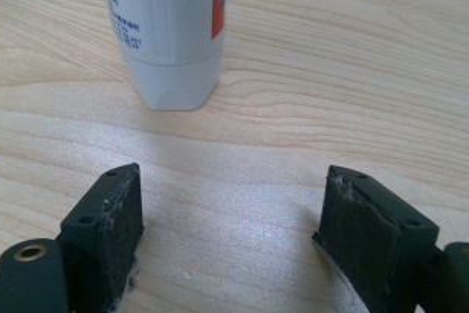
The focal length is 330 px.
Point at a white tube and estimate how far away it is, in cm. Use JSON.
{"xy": [168, 26], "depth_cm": 9.6}
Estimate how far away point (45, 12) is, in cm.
16.2
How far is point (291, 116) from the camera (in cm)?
13.2
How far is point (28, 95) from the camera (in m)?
0.136
